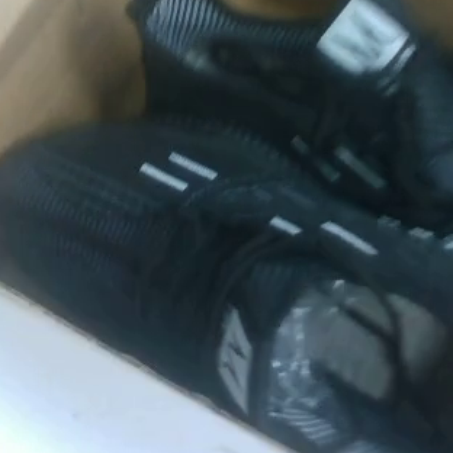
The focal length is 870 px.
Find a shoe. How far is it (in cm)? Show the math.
Position in the image: (384, 350)
Opposite edges: (219, 404), (331, 199)
Span in the image = √((331 − 219)² + (404 − 199)²) = 234 px
Physical span ≈ 8.9 cm
Depth = focal length × physical span / span in the image = 870 × 8.9 / 234 = 33.1 cm
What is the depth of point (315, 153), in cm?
38.4
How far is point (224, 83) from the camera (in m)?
0.39
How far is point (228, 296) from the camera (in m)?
0.33
